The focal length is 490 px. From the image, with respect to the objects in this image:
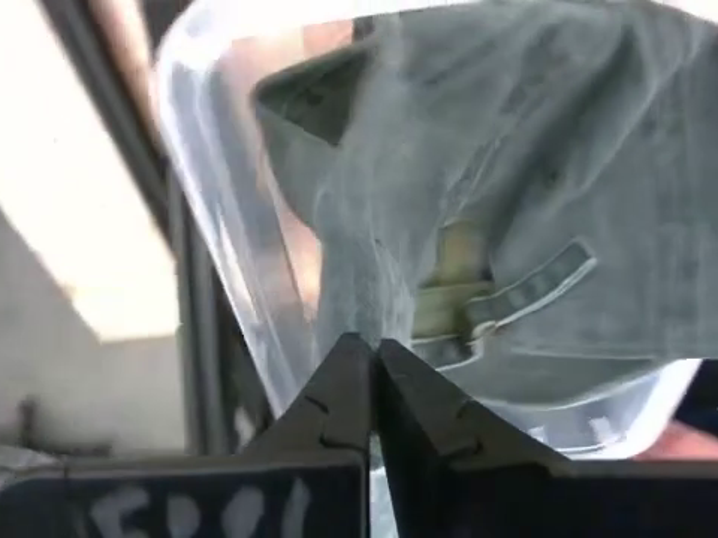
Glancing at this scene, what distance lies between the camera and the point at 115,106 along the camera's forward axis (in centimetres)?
27.1

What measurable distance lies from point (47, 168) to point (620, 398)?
1.236 ft

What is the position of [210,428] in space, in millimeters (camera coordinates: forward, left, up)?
(227, 71, -76)

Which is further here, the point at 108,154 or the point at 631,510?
the point at 108,154

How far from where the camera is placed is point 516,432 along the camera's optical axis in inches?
2.62

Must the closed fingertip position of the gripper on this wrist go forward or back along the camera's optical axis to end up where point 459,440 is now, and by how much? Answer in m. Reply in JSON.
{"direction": "back", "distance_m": 0.046}

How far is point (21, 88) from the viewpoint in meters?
0.28

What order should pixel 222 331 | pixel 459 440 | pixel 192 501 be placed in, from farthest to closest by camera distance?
pixel 222 331 > pixel 459 440 > pixel 192 501

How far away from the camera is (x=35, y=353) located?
66.96 inches

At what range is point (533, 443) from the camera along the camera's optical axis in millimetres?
64

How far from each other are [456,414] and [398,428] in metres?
0.01

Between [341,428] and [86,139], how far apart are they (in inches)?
12.44

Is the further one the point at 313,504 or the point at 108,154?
the point at 108,154

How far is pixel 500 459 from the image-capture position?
0.06 meters

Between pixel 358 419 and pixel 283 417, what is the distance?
10mm

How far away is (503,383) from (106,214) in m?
0.29

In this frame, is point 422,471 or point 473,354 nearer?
point 422,471

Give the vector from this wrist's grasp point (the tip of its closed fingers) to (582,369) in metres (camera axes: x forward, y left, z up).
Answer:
(0.128, -0.104, -0.029)

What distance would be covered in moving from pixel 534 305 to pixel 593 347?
1.39 inches

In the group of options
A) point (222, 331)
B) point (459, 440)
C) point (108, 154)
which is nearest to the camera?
point (459, 440)

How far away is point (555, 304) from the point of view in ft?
0.77

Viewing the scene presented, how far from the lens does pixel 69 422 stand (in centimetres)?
199.1

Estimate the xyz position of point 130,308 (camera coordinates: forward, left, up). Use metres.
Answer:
(0.410, 0.199, -0.035)

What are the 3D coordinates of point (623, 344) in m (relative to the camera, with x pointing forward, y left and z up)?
(0.236, -0.125, -0.036)

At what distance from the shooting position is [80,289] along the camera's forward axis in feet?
1.29

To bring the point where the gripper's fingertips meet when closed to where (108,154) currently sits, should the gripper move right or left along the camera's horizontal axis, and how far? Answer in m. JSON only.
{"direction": "left", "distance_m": 0.171}

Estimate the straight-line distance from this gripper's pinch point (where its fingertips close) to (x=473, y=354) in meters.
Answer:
0.14
